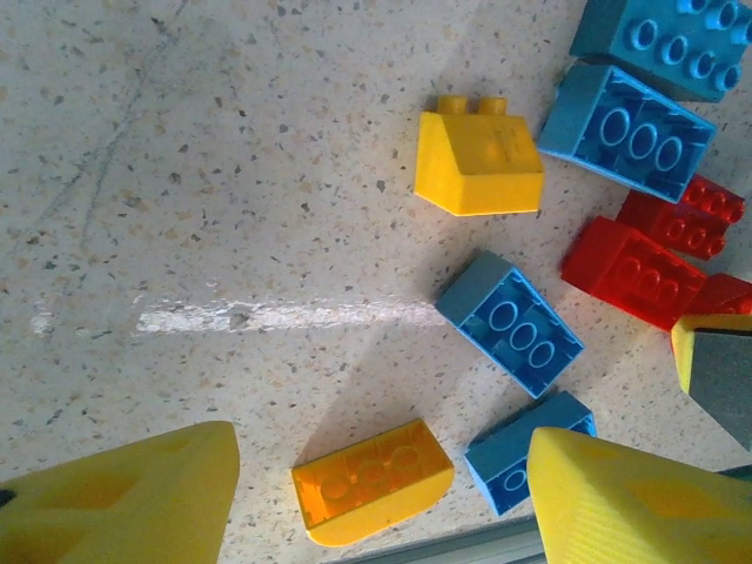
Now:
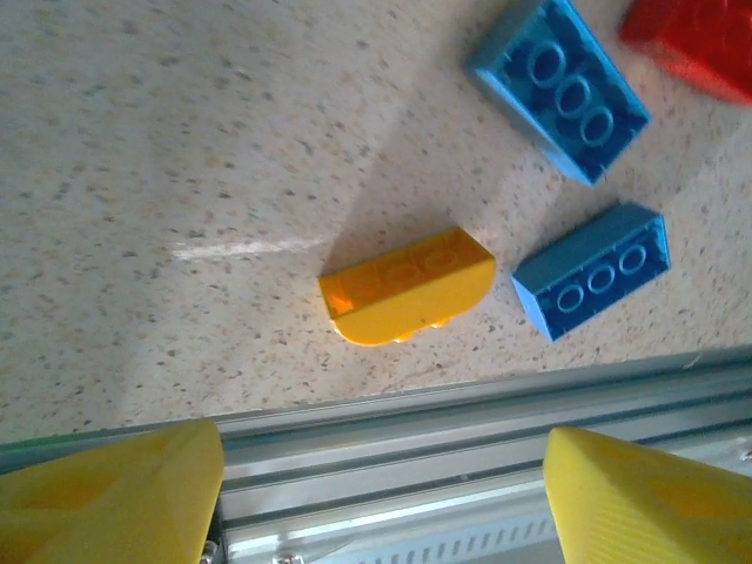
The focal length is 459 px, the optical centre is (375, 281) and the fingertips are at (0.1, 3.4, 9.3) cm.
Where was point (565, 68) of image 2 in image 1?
[518, 317]
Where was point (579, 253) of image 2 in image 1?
[524, 443]
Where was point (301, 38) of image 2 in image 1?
[296, 286]
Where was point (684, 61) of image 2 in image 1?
[608, 298]
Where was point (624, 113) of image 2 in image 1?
[564, 342]
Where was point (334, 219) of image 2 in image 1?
[311, 420]
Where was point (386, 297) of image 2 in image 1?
[357, 506]
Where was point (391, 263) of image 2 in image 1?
[360, 456]
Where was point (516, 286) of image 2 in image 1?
[467, 462]
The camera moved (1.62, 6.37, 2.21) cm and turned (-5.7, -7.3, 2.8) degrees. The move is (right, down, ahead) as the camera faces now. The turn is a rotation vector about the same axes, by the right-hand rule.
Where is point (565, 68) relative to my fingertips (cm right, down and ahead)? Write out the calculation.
Same point in image 1: (518, 317)
Lens distortion: small
Without the rotation = (518, 317) rotated by (5.7, 7.3, -2.8) degrees = (585, 263)
Parallax in y = 263 - 68 = 195 px
Pixels from centre = 263 - 281 = -18 px
Depth = (focal length * move down - pixels from centre * move ahead) / parallax = (459 * 6.37 - (-18) * 2.21) / 195 = (2923.83 - (-39.78)) / 195 = 2963.61 / 195 = 15.2 cm
Right of the camera = (x - centre x) * depth / focal length = (565 - 375) * 15.2 / 459 = 6.3 cm
Down from the camera = (y - centre y) * depth / focal length = (68 - 281) * 15.2 / 459 = -7.1 cm
From the fingertips = (right, down, depth) - fingertips = (6.3, -7.1, 15.2) - (0.1, 3.4, 9.3) = (6.2, -10.5, 5.9) cm
Between the fingers? no
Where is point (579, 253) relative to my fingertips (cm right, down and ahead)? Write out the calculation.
Same point in image 1: (524, 443)
Lens distortion: small
Without the rotation = (524, 443) rotated by (5.7, 7.3, -2.8) degrees = (593, 391)
Parallax in y = 391 - 253 = 138 px
Pixels from centre = 391 - 281 = 110 px
Depth = (focal length * move down - pixels from centre * move ahead) / parallax = (459 * 6.37 - 110 * 2.21) / 138 = (2923.83 - 243.1) / 138 = 2680.73 / 138 = 19.4 cm
Right of the camera = (x - centre x) * depth / focal length = (579 - 375) * 19.4 / 459 = 8.6 cm
Down from the camera = (y - centre y) * depth / focal length = (253 - 281) * 19.4 / 459 = -1.2 cm
From the fingertips = (right, down, depth) - fingertips = (8.6, -1.2, 19.4) - (0.1, 3.4, 9.3) = (8.5, -4.6, 10.1) cm
Between the fingers? no
